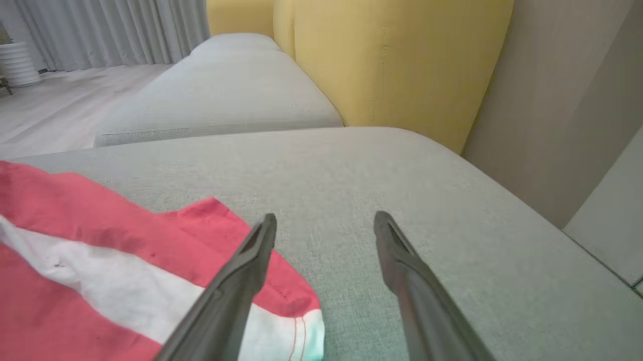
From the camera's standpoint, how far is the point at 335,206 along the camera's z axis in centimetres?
24.2

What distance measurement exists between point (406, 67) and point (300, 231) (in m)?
0.449

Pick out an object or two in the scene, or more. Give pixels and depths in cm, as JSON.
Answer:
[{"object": "shorts", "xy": [101, 221], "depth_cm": 15.5}]

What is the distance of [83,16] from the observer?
250.3 cm

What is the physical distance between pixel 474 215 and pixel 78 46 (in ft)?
13.600

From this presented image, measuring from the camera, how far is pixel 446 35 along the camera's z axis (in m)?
0.466

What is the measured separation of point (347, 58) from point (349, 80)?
54mm

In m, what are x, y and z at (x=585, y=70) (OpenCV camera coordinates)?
(0.454, -0.224, 0.399)

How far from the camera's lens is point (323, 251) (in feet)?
0.647

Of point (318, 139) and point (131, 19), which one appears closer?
point (318, 139)

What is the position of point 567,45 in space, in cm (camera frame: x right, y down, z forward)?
(44.0, -27.9, 41.6)

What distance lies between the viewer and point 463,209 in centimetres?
25.4

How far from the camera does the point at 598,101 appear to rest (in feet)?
1.376

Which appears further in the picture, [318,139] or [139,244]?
[318,139]

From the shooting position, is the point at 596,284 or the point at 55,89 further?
the point at 55,89

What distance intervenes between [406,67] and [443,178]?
308 millimetres

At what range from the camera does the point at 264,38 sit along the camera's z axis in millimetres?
1834

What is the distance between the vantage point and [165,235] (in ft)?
0.516
